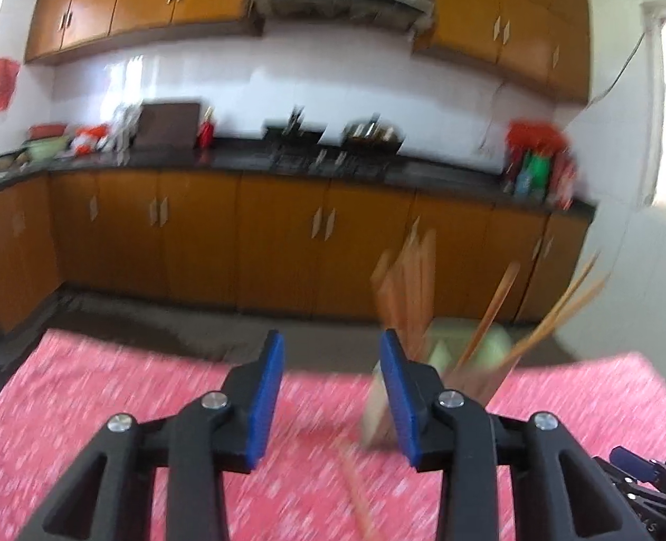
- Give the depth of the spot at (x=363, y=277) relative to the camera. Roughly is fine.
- ~1.5 m
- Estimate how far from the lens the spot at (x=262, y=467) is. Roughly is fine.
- ~0.3 m
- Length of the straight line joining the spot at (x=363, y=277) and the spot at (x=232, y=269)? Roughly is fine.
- ~0.6 m
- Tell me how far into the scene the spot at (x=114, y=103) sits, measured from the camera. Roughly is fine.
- ~1.6 m
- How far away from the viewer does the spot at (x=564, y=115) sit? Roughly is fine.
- ~1.6 m
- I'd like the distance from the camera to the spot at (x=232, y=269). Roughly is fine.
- ~1.5 m
